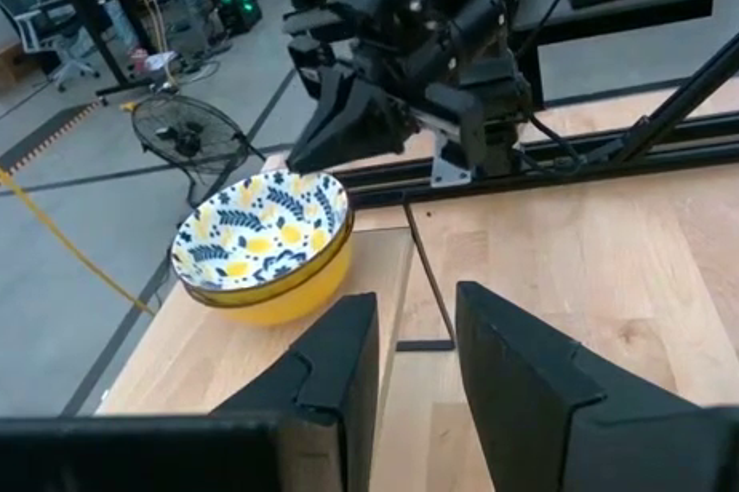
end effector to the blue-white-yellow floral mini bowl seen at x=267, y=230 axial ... 25.4 cm
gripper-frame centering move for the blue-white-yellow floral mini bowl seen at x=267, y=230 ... Left 8.0 cm, then down 8.8 cm
